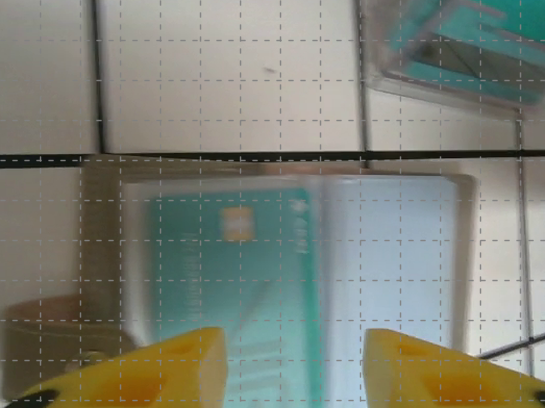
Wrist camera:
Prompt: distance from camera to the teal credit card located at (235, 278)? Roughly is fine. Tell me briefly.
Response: About 5 inches from the camera.

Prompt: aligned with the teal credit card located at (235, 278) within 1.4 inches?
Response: yes

